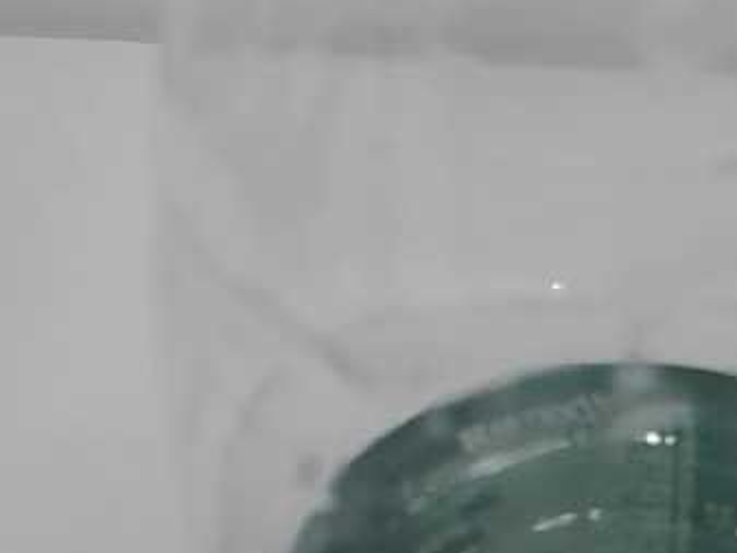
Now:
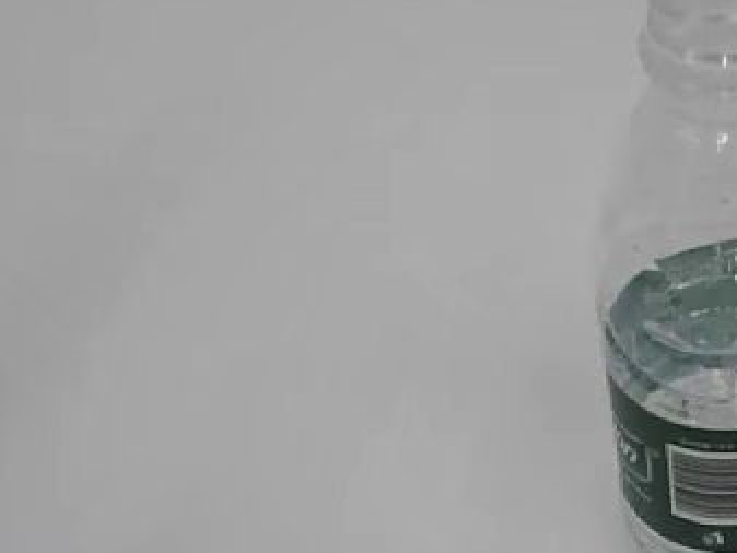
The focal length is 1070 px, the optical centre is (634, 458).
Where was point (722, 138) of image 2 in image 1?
out of view
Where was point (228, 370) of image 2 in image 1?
out of view
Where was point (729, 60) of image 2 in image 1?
out of view
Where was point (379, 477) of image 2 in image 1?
out of view
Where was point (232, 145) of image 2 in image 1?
out of view
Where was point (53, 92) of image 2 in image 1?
out of view
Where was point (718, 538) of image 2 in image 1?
out of view
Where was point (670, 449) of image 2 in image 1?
out of view
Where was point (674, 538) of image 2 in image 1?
out of view
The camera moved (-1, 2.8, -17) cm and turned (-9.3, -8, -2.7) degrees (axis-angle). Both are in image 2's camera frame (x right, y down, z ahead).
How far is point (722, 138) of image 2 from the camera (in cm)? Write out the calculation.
Same point in image 1: out of view, so can't triangulate
Estimated depth ≈ 20.6 cm
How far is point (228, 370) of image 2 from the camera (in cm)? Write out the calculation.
Same point in image 1: out of view, so can't triangulate
Estimated depth ≈ 37.8 cm
